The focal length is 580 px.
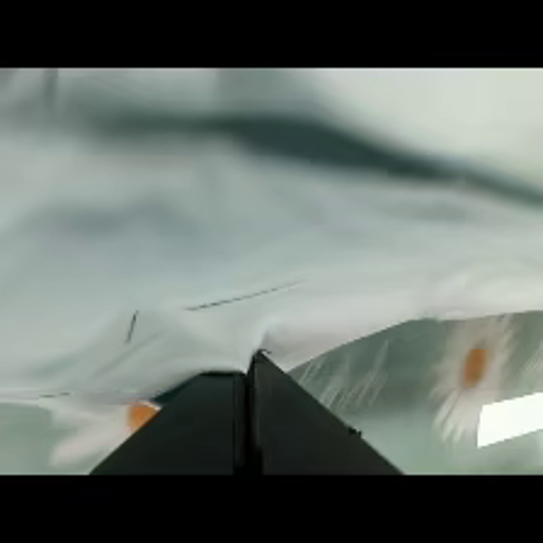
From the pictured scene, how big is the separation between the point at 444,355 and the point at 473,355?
0.137 ft

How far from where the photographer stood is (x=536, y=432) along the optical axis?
59.2cm

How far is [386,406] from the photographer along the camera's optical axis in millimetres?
431

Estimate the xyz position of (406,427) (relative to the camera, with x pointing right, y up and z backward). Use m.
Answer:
(0.119, -0.114, -0.451)

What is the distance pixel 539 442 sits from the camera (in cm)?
59.8

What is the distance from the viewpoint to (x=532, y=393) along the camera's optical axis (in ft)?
1.858

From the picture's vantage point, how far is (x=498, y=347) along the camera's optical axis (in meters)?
0.511

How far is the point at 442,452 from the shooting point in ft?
1.611

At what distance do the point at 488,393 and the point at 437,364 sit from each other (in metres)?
0.091

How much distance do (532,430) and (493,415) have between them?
0.274ft

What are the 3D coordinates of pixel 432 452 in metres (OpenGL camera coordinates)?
(0.149, -0.142, -0.481)

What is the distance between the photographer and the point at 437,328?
44.9 centimetres

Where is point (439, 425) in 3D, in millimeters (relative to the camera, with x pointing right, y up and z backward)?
(154, -119, -480)

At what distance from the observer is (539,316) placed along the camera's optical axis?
541mm

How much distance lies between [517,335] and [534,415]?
10.9 cm

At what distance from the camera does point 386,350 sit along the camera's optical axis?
417mm
